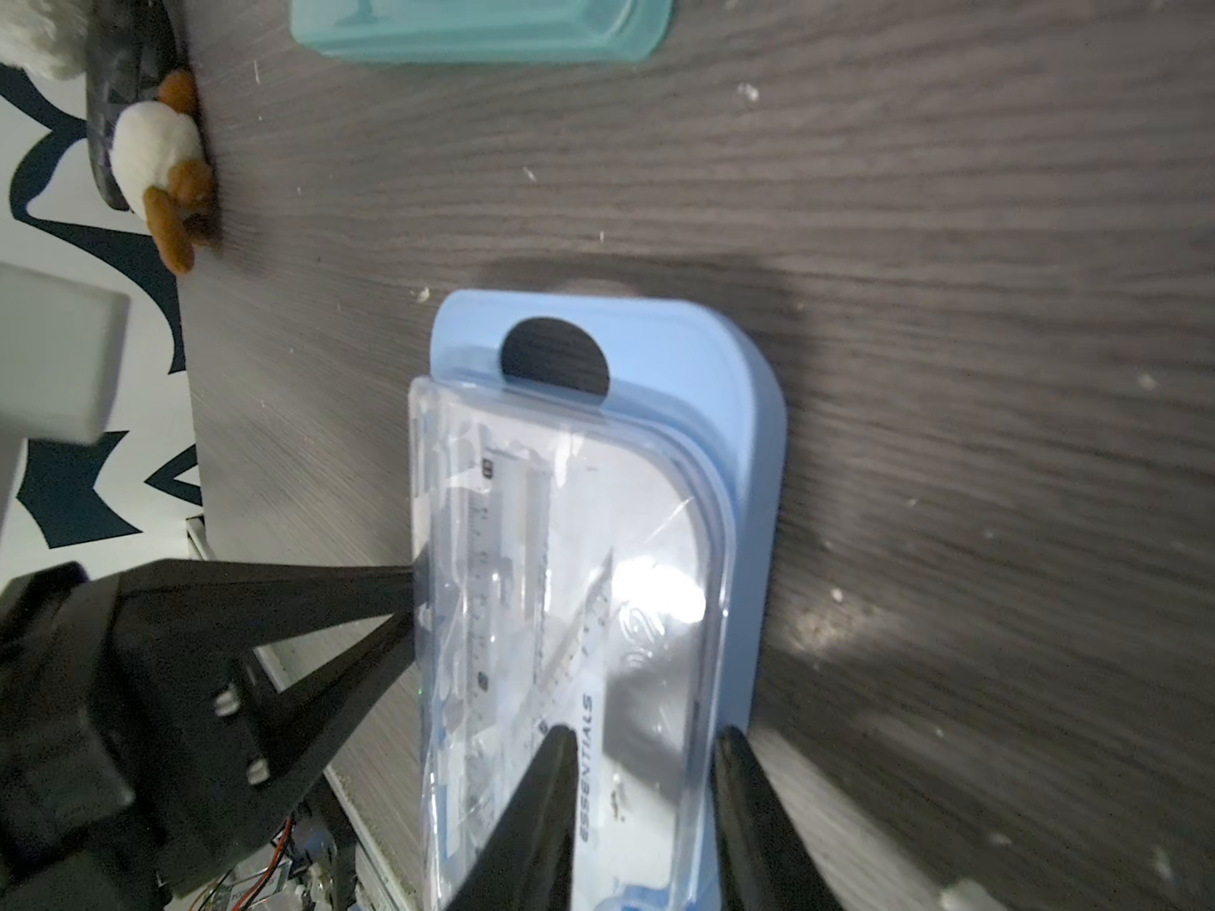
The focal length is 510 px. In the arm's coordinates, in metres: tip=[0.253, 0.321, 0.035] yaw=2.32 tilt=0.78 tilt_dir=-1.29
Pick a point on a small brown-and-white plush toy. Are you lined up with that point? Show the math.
Small brown-and-white plush toy: at (159, 168)
Where the gripper would land if it went straight down: (662, 750)
Gap right in the image ≈ -0.382 m
Gap up in the image ≈ 0.181 m
Image right, in the arm's axes = (cos(yaw), sin(yaw)) = (cos(2.32), sin(2.32)) = (-0.681, 0.732)
Image up, in the arm's axes = (-sin(yaw), cos(yaw)) = (-0.732, -0.681)
Move = gap right × image right + gap up × image up = -0.382 × (-0.681, 0.732) + 0.181 × (-0.732, -0.681) = (0.128, -0.403) m
New position = tip + move = (0.253, 0.321) + (0.128, -0.403) = (0.381, -0.082) m
Distance to move = √(0.128² + (-0.403)²) = 0.423 m
Lined up (within 0.02 m)? 0.423 ≥ 0.02, so no
